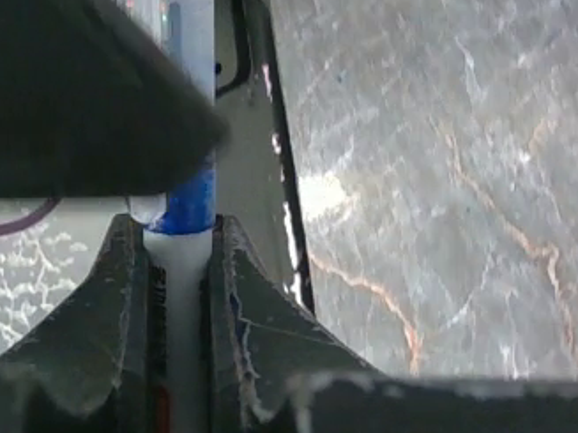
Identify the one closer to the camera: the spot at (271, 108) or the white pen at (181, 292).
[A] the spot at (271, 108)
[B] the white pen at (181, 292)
[B] the white pen at (181, 292)
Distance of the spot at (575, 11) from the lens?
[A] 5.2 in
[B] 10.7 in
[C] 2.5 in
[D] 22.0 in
[B] 10.7 in
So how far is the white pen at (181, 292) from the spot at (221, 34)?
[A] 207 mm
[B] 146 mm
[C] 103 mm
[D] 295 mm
[D] 295 mm
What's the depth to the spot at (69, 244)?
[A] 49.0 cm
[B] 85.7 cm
[A] 49.0 cm
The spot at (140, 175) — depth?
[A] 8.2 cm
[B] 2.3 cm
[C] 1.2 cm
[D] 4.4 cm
[A] 8.2 cm
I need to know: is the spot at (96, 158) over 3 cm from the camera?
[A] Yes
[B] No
[A] Yes
